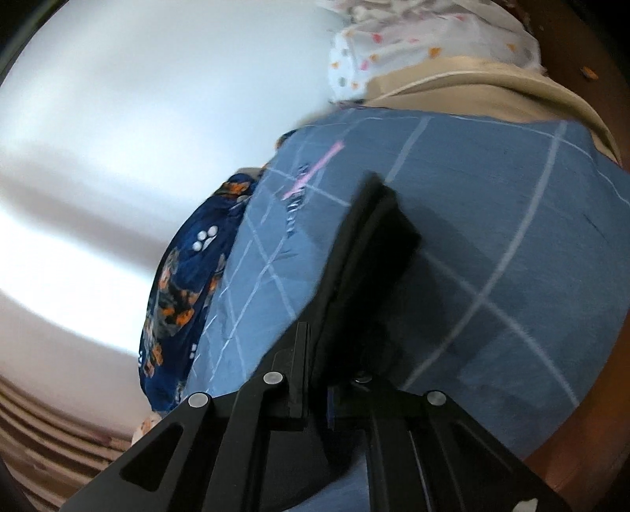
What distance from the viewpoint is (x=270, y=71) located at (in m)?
0.481

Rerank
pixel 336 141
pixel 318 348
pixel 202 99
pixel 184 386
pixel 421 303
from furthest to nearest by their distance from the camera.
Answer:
1. pixel 184 386
2. pixel 202 99
3. pixel 336 141
4. pixel 421 303
5. pixel 318 348

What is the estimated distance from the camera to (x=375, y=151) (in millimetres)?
230

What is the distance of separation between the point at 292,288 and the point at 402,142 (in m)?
0.195

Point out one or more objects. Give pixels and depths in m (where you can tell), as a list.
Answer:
- beige cover [473,91]: 0.188 m
- pants [378,236]

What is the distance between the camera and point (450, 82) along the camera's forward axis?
0.227 meters

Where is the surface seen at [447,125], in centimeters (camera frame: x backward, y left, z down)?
(-16.0, -11.5, -12.2)

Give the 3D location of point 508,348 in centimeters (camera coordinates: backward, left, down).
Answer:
(-9.0, -10.0, 4.2)

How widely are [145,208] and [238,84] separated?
40.8cm

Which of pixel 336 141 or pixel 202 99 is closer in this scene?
pixel 336 141

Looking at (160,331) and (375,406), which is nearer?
(375,406)

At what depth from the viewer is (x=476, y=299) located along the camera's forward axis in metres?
0.114

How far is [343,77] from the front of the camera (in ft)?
1.585

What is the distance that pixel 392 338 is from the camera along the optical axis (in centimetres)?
15.1

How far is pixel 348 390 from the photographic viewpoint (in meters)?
0.073

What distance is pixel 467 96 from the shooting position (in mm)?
195

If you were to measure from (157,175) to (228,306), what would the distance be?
1.325 feet

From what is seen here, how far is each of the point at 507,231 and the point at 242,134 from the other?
621 mm
